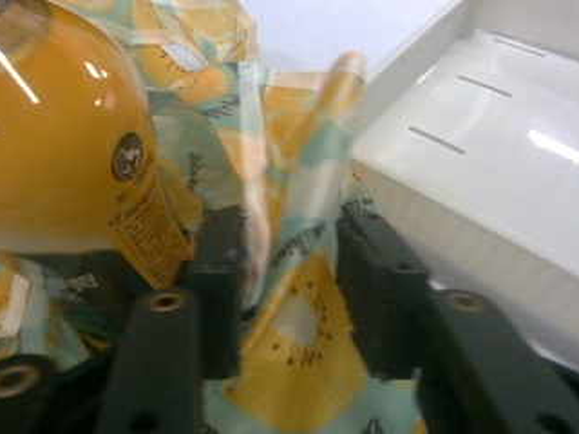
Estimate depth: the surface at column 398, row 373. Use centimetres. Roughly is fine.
8 centimetres
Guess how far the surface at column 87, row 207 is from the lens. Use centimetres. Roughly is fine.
8 centimetres
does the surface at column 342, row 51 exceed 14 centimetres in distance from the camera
yes
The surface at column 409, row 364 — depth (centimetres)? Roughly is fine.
8 centimetres
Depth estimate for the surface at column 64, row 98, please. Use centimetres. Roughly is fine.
7 centimetres
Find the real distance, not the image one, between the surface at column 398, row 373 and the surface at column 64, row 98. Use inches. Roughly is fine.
3 inches
